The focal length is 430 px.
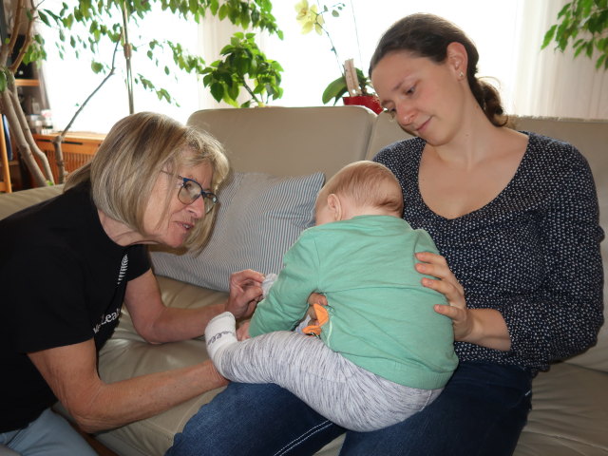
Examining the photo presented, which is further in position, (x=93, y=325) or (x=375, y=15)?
(x=375, y=15)

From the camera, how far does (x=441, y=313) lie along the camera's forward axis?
83cm

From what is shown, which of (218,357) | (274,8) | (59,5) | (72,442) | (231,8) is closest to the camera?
(218,357)

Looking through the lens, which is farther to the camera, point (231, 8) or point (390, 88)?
point (231, 8)

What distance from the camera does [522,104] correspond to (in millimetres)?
2480

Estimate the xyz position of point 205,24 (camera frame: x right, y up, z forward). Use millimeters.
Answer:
(-792, 1641, 3494)

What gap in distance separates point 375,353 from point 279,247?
76cm

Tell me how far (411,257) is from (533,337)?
39 cm

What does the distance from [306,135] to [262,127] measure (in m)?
0.24

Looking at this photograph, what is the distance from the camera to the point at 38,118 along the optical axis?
470cm

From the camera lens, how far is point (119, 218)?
999 millimetres

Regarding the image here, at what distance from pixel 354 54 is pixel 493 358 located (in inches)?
91.5

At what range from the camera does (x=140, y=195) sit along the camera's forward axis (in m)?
0.98

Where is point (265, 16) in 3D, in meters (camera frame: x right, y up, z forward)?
(-0.22, 1.23, 2.53)

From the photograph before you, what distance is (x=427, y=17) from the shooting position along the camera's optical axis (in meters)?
1.16

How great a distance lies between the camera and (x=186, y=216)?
1.08 metres

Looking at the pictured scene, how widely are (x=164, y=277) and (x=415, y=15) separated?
134 cm

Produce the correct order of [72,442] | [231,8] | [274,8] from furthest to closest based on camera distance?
1. [274,8]
2. [231,8]
3. [72,442]

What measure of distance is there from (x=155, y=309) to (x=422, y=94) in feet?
3.27

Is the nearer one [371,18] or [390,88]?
[390,88]

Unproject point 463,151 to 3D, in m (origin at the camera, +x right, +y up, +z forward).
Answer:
(0.43, 0.21, 1.18)

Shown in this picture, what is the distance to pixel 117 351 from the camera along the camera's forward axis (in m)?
1.34

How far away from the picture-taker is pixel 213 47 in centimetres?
352
